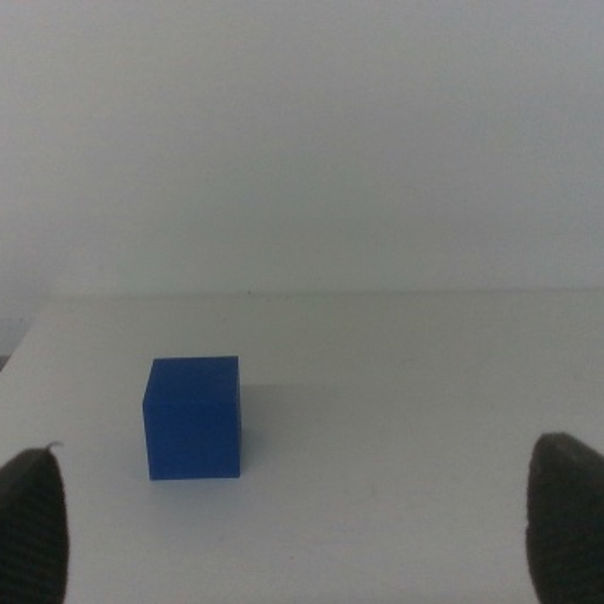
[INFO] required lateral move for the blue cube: left
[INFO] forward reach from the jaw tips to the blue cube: 26.9 centimeters
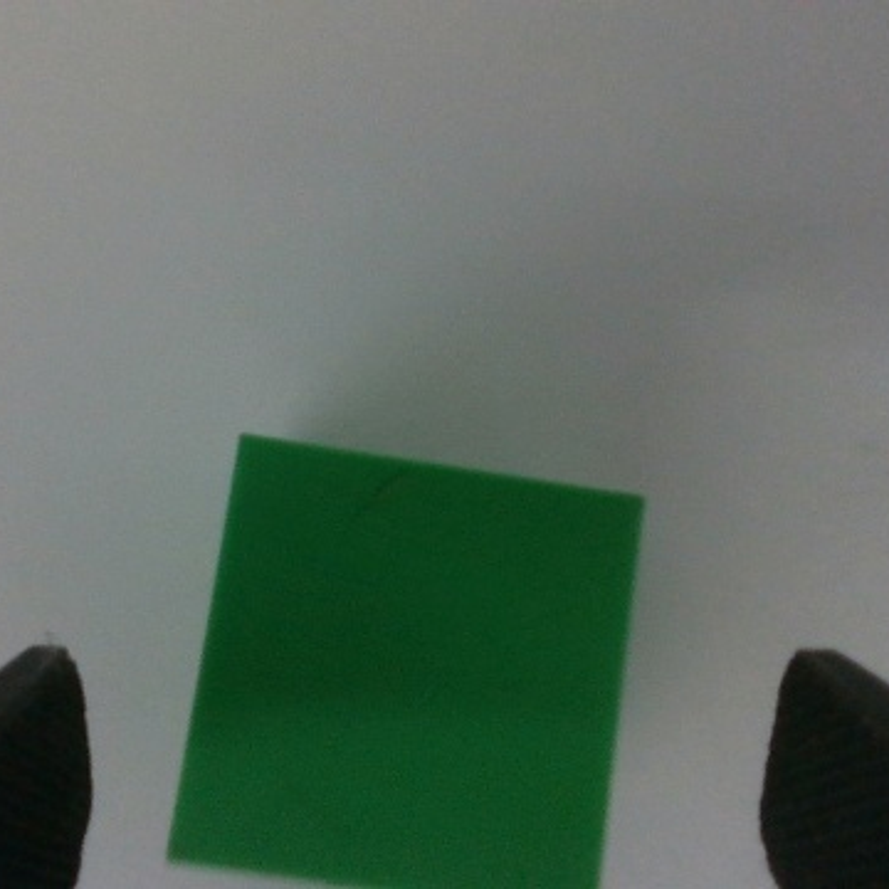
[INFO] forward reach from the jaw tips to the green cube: 1.4 centimeters
